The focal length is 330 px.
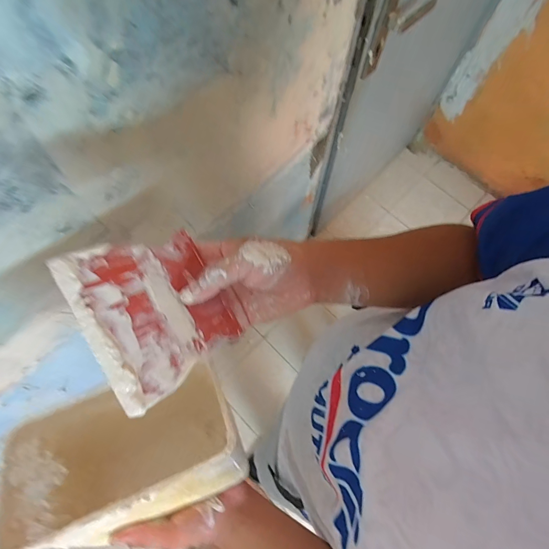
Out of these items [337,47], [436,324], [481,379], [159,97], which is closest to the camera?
[481,379]

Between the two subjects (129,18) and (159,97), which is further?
(159,97)

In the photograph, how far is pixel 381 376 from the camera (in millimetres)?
314

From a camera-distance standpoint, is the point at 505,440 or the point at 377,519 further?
the point at 377,519

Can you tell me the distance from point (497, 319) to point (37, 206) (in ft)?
1.666

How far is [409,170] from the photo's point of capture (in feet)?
6.080

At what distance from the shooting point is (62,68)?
33.2 cm

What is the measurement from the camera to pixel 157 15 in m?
0.364

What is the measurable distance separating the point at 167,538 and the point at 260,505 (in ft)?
0.339

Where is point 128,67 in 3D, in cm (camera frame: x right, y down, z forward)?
(-16.9, -24.0, 38.2)

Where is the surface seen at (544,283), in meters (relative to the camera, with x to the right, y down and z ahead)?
(0.172, 0.006, 0.209)

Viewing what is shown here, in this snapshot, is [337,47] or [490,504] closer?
[490,504]

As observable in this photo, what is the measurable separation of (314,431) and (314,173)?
2.947ft

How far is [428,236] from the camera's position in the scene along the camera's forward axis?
37.3cm

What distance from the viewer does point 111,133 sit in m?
0.423

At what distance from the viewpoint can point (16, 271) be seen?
18.09 inches

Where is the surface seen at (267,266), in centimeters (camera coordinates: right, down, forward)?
(-0.5, -0.7, 26.5)

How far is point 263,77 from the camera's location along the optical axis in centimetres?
57.2

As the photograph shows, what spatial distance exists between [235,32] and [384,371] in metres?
0.485

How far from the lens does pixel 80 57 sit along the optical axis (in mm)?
337

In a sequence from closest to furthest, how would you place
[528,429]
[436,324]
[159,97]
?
[528,429] < [436,324] < [159,97]

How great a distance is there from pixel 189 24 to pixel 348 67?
0.491m

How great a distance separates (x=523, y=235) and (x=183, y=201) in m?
0.559
